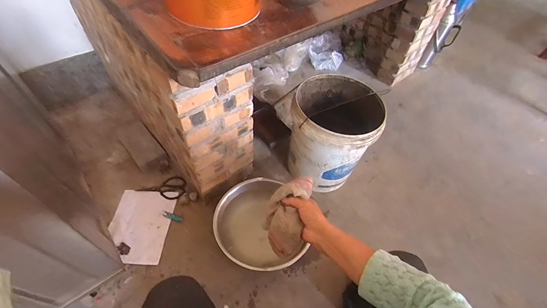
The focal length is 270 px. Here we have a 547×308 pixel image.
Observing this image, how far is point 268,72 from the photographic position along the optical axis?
1.361 m

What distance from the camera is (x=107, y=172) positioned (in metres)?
1.018

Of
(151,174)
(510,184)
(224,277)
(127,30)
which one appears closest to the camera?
(127,30)

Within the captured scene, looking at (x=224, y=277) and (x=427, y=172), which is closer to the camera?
(x=224, y=277)

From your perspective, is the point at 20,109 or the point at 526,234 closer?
the point at 20,109

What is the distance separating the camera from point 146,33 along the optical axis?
1.842 ft

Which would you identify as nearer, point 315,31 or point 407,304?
point 407,304

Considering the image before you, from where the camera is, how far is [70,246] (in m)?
0.565

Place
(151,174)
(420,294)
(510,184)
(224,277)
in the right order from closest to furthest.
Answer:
1. (420,294)
2. (224,277)
3. (151,174)
4. (510,184)

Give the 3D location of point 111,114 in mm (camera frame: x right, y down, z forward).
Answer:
(-712, -174, 1176)

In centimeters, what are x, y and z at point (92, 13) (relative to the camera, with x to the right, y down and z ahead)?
(-55.2, -43.0, 82.0)

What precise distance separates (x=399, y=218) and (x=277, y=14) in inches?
35.10

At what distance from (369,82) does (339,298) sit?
1237mm

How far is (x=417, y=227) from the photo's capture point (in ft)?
3.568

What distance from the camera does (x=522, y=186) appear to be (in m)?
1.169

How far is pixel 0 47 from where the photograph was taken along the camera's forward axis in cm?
95.2

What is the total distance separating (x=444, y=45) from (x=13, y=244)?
2.076 meters

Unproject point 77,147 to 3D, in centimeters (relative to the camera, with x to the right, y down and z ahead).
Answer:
(-78.0, -2.5, 106.6)

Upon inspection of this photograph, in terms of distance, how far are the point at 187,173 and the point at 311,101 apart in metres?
0.535

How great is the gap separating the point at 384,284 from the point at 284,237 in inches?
7.15

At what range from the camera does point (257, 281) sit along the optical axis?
0.849 m

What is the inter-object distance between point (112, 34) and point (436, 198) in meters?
1.367

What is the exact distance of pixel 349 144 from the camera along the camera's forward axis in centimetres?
79.0
